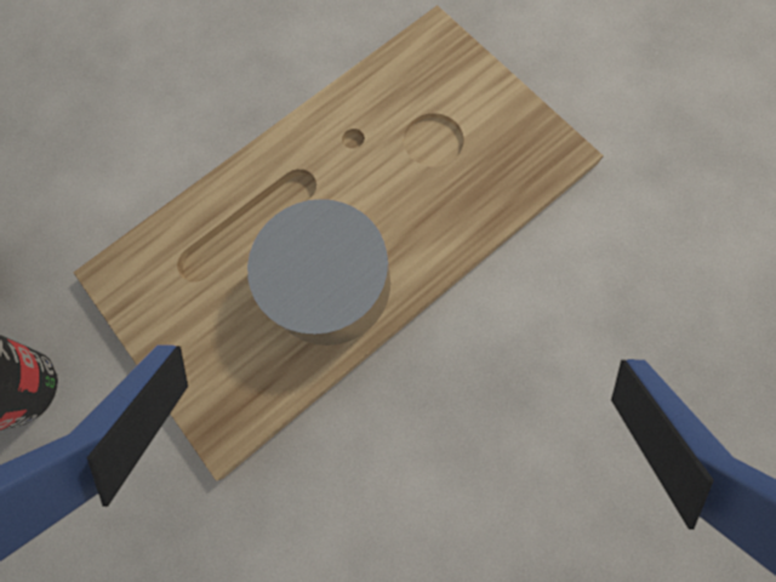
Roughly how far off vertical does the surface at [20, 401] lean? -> roughly 9 deg
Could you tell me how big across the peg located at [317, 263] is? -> roughly 54 mm
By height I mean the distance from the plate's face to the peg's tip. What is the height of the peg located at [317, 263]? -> roughly 28 mm
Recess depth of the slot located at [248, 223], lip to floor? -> roughly 6 mm
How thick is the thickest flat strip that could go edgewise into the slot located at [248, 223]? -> roughly 17 mm
